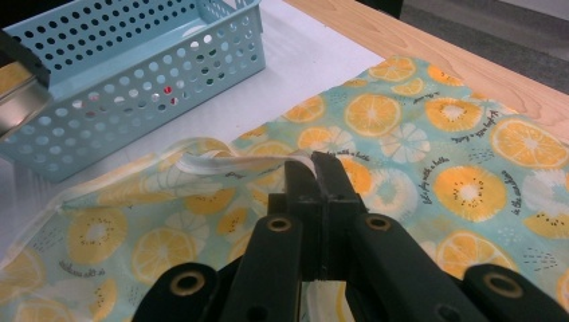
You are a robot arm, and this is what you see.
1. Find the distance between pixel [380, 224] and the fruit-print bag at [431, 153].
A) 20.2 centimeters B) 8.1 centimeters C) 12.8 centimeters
A
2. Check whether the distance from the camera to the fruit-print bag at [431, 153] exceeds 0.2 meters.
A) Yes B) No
A
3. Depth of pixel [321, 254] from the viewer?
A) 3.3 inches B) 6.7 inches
A
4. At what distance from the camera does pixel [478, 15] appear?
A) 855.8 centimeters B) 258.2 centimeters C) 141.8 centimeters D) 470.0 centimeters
C
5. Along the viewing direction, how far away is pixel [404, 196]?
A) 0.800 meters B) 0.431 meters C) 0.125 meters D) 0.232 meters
D
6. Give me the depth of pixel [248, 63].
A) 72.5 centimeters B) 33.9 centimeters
B
